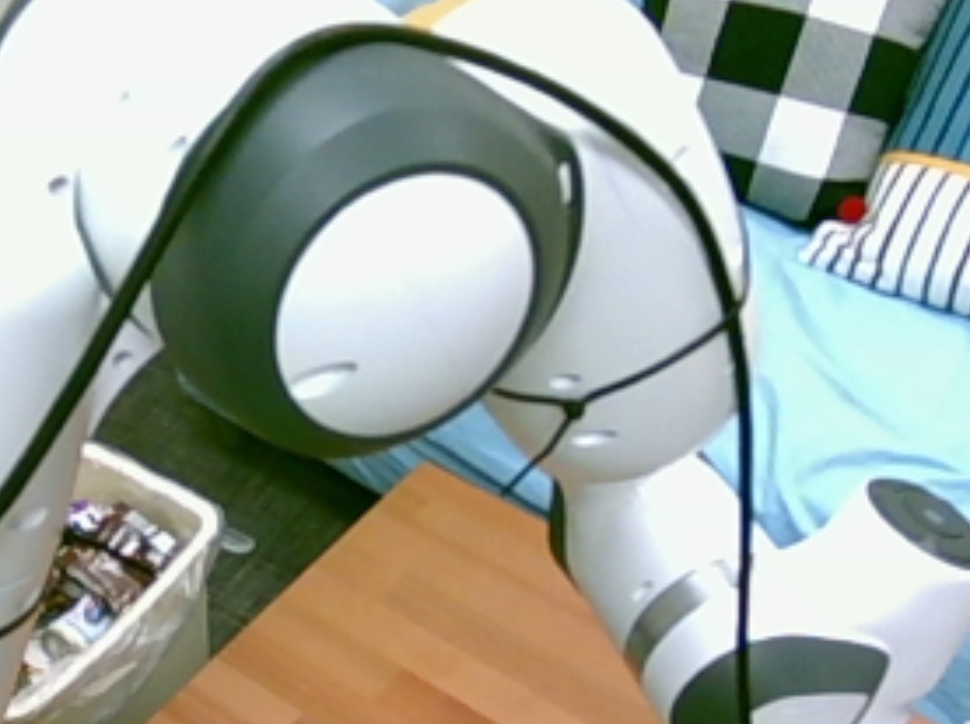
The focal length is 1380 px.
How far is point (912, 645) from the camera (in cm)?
65.4
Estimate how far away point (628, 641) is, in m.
0.67
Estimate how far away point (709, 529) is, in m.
0.66
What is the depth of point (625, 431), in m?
0.47
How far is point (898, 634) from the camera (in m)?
0.65
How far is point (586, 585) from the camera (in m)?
0.70
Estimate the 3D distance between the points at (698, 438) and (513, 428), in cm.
6.5
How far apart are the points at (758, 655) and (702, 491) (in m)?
0.10
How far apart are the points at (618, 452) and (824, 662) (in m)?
0.21
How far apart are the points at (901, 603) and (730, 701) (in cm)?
9.5
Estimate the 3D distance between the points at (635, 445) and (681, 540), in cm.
19.8
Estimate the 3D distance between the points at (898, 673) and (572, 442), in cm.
28.7
